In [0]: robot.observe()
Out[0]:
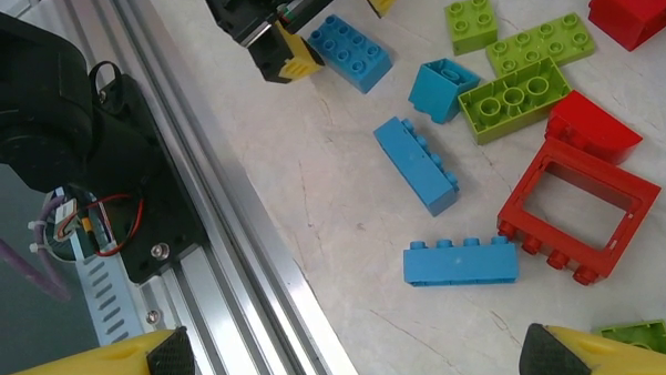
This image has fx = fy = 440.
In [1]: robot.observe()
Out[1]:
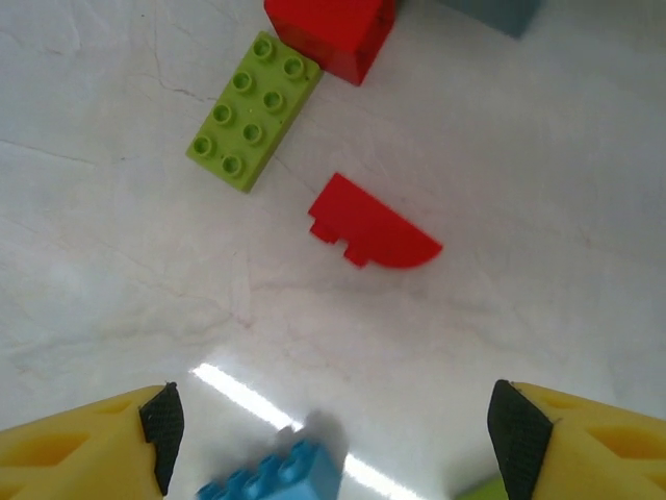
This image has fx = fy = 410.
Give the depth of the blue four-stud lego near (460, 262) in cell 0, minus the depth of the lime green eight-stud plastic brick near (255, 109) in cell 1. 73 millimetres.
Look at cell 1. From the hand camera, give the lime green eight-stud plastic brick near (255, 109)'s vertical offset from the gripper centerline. Up: 50 millimetres.
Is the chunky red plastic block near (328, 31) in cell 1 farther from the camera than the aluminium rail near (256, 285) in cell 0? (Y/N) N.
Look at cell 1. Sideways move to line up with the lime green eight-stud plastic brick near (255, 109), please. Left: 33 millimetres.
